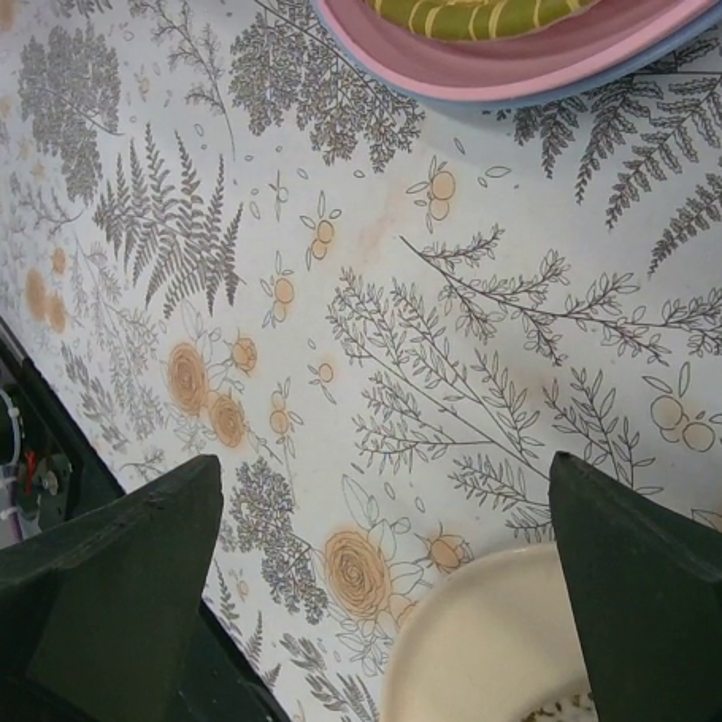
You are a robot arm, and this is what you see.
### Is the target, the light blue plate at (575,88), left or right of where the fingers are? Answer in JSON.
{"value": "right"}

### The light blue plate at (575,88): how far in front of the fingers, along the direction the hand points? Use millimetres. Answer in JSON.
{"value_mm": 70}

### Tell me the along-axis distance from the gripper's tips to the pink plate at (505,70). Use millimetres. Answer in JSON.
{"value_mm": 84}

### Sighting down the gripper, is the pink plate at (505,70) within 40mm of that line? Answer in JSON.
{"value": false}

